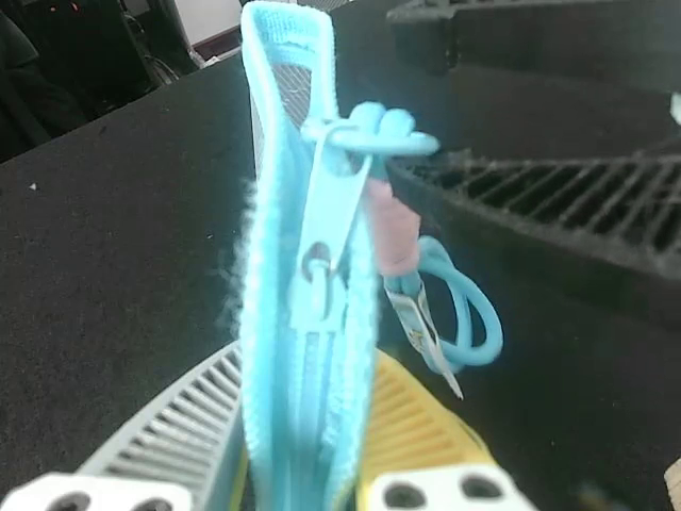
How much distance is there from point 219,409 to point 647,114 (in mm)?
409

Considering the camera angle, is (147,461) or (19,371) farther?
(19,371)

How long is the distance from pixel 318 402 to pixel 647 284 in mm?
58

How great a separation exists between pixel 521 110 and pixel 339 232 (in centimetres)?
38.5

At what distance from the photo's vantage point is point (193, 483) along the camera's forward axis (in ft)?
0.258

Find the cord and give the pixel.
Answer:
[474, 320]

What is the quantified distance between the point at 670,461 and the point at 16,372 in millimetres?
433

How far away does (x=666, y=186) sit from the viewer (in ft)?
0.270

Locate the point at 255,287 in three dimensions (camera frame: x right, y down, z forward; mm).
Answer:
(-15, 7, 88)

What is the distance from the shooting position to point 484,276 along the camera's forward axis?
1.068ft

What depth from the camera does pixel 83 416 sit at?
0.330 metres

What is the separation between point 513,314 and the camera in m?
0.304

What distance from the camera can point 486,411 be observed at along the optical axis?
273mm

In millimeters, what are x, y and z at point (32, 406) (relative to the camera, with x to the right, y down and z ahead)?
(-222, 112, 347)

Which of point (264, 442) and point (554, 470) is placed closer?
point (264, 442)

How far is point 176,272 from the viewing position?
1.276 ft

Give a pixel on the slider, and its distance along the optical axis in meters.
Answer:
(320,267), 0.091 meters

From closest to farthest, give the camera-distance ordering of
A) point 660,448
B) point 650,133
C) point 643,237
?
point 643,237
point 660,448
point 650,133

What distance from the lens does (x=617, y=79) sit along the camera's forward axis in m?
0.105
